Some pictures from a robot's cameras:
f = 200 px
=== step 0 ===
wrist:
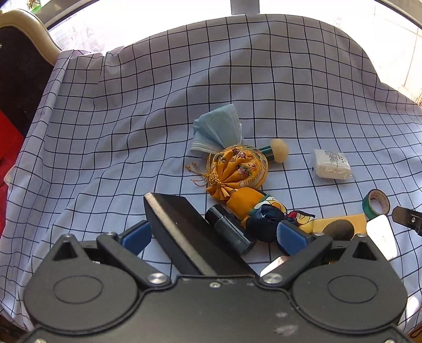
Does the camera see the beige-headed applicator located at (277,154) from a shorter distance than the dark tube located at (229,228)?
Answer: no
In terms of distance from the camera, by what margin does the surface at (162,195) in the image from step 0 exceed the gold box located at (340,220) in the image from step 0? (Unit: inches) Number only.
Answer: 2.5
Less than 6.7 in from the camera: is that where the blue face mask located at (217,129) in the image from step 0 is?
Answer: no
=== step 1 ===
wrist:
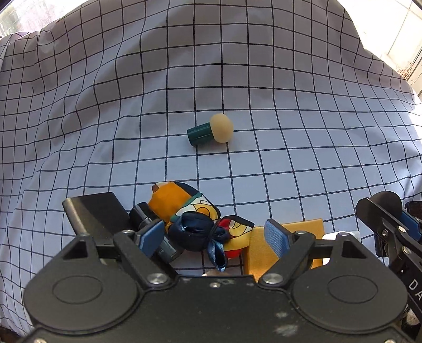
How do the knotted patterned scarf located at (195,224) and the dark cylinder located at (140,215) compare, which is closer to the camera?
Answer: knotted patterned scarf
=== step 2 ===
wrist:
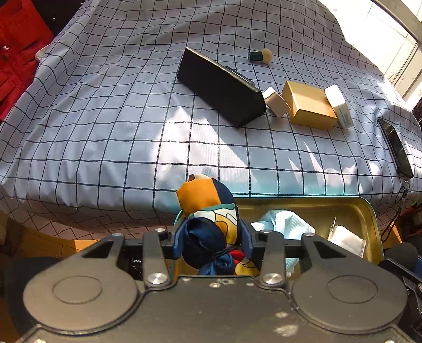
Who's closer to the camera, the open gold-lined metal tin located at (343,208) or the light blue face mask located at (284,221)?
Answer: light blue face mask
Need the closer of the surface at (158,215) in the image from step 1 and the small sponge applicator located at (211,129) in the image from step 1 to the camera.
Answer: surface at (158,215) in the image from step 1
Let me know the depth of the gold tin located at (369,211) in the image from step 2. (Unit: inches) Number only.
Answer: 9.4
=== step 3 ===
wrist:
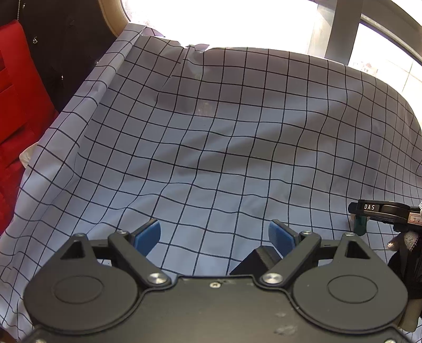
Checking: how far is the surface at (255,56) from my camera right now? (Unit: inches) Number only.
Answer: 11.5
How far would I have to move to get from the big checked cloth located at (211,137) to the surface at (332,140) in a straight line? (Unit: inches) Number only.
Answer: 8.2
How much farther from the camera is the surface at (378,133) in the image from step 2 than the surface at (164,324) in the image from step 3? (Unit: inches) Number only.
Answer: 11.5
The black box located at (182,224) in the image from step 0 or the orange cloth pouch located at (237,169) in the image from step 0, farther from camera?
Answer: orange cloth pouch
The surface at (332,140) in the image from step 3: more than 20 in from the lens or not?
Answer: no
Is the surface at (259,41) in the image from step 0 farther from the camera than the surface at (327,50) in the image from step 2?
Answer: no
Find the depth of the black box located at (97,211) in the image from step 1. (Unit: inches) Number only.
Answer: 7.2
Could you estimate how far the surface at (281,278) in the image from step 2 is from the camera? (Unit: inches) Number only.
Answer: 2.4
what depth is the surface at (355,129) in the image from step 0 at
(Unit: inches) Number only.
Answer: 12.6
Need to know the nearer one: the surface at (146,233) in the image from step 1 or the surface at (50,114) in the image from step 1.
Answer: surface at (146,233) in the image from step 1
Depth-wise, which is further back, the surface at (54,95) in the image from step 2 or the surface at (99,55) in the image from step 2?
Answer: surface at (99,55) in the image from step 2
